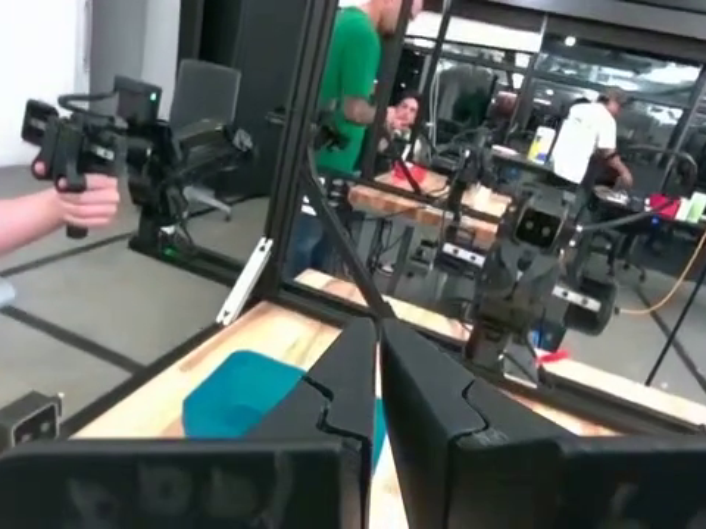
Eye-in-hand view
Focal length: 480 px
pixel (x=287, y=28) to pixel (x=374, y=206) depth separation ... 166 centimetres
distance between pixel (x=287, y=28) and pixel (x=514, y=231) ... 333 centimetres
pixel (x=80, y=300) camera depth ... 207 centimetres
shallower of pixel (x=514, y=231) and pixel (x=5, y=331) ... Pixel (x=514, y=231)
